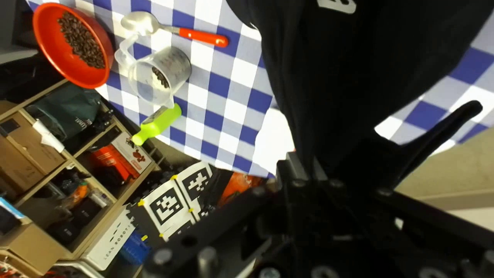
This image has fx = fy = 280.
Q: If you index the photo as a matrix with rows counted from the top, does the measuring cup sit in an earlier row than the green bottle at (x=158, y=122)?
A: yes
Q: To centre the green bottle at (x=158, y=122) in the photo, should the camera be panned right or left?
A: left
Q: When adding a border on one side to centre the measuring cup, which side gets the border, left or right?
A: left
